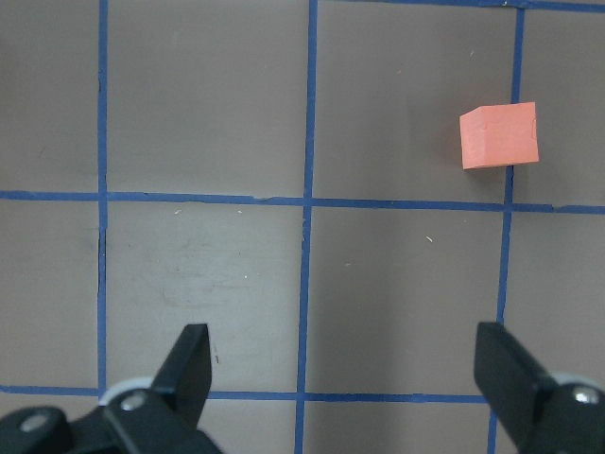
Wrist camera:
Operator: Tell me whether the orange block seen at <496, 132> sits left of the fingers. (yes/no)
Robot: No.
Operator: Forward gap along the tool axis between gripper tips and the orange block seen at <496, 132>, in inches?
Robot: To be level with the orange block seen at <496, 132>, the gripper must still advance 12.8 inches.
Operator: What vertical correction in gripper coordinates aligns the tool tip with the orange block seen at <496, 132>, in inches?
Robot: In the end effector's frame, the vertical correction needed to align with the orange block seen at <496, 132> is 2.8 inches up.
